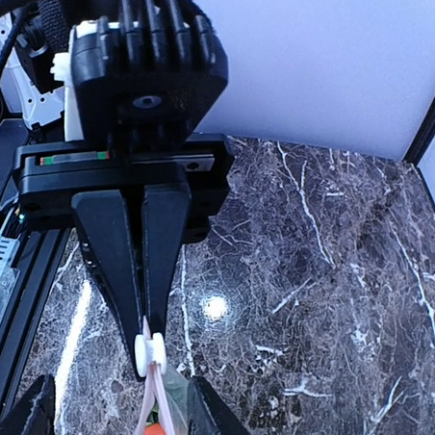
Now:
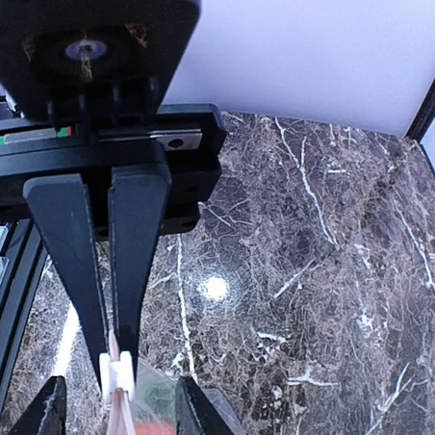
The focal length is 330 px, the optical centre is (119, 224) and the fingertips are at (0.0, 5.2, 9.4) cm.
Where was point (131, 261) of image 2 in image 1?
[160, 261]
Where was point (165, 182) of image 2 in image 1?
[187, 197]
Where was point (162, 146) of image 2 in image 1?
[182, 168]
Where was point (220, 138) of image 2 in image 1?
[229, 162]
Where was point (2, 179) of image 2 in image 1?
[53, 192]
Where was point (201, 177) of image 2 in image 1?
[212, 195]
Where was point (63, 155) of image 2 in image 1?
[104, 174]
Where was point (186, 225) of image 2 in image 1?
[197, 236]
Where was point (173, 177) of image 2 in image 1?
[192, 193]
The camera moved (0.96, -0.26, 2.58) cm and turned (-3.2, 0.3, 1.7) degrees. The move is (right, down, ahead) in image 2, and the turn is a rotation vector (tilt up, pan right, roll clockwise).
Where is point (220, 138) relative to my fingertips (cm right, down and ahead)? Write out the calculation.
Same point in image 1: (229, 162)
Lens distortion: small
Without the rotation = (229, 162) rotated by (3.2, -0.3, -1.7) degrees = (226, 140)
Shift in x = 226 - 220 = 6 px, too small to triangulate
Estimated depth ≈ 12.1 cm
Right of the camera ≈ 3.9 cm
Down from the camera ≈ -3.3 cm
From the fingertips = (right, down, depth) - fingertips = (3.9, -3.3, 12.1) - (0.0, 5.2, 9.4) = (3.9, -8.5, 2.7) cm
Between the fingers? no
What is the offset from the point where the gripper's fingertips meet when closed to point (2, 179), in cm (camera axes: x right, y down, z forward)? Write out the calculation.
Same point in image 1: (53, 192)
Lens distortion: too large to triangulate
Estimated depth ≈ 10.5 cm
Right of the camera ≈ -3.9 cm
Down from the camera ≈ -1.5 cm
From the fingertips = (right, down, depth) - fingertips = (-3.9, -1.5, 10.5) - (0.0, 5.2, 9.4) = (-3.9, -6.7, 1.1) cm
Between the fingers? no
